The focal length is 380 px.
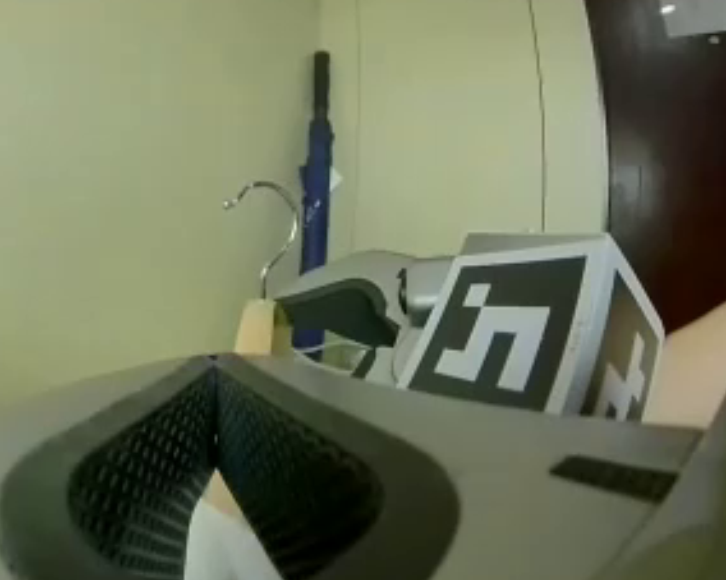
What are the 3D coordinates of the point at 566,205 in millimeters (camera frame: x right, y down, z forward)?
(355, -125, 678)

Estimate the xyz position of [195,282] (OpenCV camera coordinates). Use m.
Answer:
(-0.264, -0.003, 0.594)

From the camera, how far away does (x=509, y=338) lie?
11.9 centimetres

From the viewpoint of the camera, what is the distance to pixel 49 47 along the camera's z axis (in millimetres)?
291

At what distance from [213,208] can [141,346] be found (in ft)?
0.82

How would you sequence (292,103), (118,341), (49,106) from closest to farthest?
(49,106) < (118,341) < (292,103)

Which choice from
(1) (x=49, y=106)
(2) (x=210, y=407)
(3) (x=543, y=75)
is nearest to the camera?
(2) (x=210, y=407)

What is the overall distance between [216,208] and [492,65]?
578 mm

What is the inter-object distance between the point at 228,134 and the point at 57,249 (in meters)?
0.35

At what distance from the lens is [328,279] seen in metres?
0.24

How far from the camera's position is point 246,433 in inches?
3.99

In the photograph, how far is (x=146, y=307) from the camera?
1.707ft

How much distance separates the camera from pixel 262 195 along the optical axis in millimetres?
698

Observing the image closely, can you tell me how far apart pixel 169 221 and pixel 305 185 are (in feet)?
1.10

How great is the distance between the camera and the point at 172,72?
462 mm

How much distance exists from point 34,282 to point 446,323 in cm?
46.4

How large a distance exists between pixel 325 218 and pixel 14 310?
1.927ft

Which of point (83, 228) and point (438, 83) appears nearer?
point (83, 228)

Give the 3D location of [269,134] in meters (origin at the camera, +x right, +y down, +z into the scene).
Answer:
(-0.168, -0.295, 0.686)

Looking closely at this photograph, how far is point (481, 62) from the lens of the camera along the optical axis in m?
0.68

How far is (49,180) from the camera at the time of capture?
34.4cm

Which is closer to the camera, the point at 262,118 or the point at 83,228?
the point at 83,228

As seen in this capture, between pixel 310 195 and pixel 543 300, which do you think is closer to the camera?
pixel 543 300
